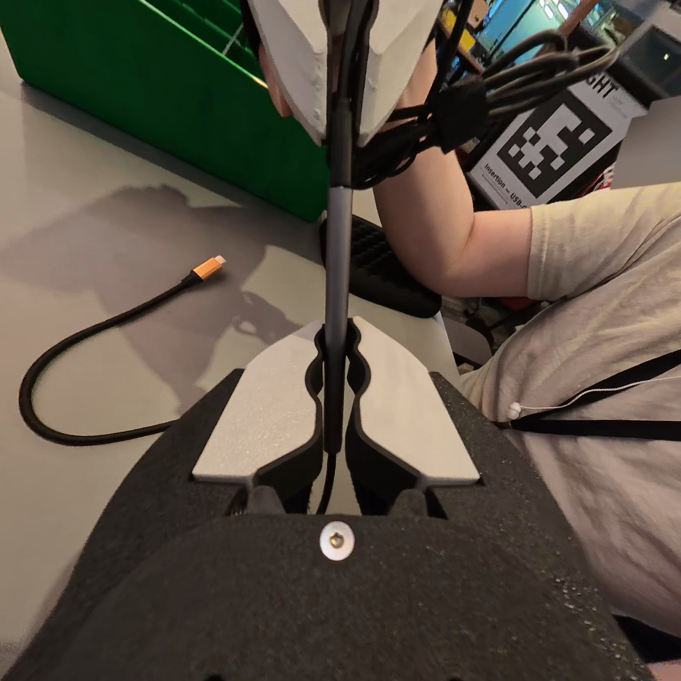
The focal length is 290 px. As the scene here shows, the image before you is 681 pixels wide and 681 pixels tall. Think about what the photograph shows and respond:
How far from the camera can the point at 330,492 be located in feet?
0.655

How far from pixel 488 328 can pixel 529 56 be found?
3.070 m

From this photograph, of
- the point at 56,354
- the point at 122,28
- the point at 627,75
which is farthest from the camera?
the point at 627,75

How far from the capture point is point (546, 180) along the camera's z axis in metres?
0.633

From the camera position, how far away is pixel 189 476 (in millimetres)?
63

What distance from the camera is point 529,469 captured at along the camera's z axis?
0.065 meters

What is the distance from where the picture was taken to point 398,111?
11.5 cm

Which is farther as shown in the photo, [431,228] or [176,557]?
[431,228]

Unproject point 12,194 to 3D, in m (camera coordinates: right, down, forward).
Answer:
(-0.217, -0.097, 0.190)

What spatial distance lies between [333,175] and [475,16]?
5485 mm

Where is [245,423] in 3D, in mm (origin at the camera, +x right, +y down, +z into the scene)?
(-25, 22, 75)

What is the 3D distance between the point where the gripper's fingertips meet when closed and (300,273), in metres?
0.170

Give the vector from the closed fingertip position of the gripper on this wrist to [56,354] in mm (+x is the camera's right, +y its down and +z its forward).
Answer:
(-159, 16, 17)

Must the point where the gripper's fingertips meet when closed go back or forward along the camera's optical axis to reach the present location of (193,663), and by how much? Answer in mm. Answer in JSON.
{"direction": "back", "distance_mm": 107}

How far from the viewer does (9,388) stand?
0.147 meters

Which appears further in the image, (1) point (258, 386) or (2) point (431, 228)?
(2) point (431, 228)

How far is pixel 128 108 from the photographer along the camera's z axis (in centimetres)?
24.3

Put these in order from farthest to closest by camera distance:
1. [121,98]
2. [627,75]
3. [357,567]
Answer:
[627,75] > [121,98] > [357,567]

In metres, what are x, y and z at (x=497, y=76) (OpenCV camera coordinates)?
(0.059, -0.100, 0.108)

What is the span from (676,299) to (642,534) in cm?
20.8

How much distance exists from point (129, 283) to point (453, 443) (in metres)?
0.231

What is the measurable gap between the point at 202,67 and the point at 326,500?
1.085ft

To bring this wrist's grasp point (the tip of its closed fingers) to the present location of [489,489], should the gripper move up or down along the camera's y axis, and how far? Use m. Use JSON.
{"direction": "down", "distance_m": 0.041}

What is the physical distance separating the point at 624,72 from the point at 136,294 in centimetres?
84.2

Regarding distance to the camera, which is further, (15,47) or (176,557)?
(15,47)

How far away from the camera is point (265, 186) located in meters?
0.303

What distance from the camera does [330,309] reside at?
0.350 ft
